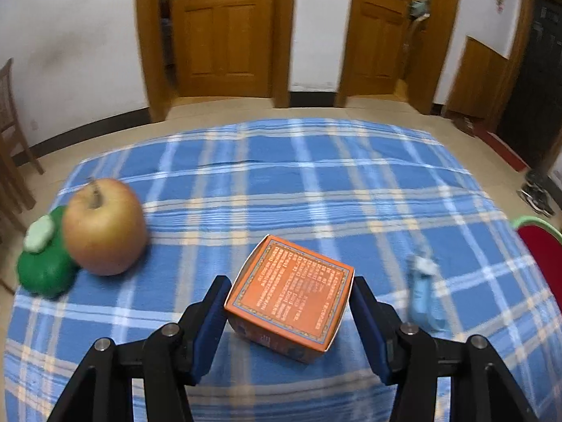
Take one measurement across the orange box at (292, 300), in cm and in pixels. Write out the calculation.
Physical span ≈ 4.8 cm
Edges: (236, 278), (340, 320)
Apparent span = sqrt((340 - 236)^2 + (320 - 278)^2) = 112 px
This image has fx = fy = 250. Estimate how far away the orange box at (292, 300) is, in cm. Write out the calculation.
Distance from the camera = focal length * physical span / apparent span = 250 * 4.8 / 112 = 10.7 cm
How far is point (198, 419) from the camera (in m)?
0.097
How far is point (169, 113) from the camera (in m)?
1.577
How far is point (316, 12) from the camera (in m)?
1.165
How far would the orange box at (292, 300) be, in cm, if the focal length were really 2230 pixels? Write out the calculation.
Distance from the camera = focal length * physical span / apparent span = 2230 * 4.8 / 112 = 95.6 cm
